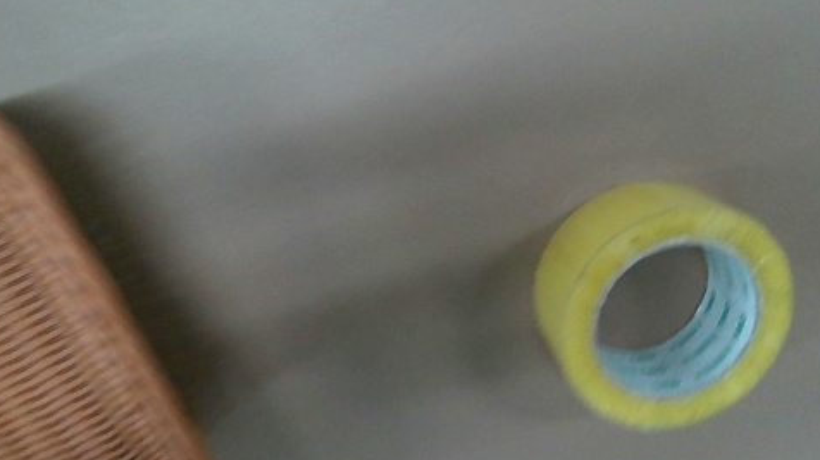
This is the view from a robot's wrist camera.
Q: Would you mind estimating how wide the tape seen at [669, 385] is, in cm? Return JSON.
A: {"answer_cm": 12.2}
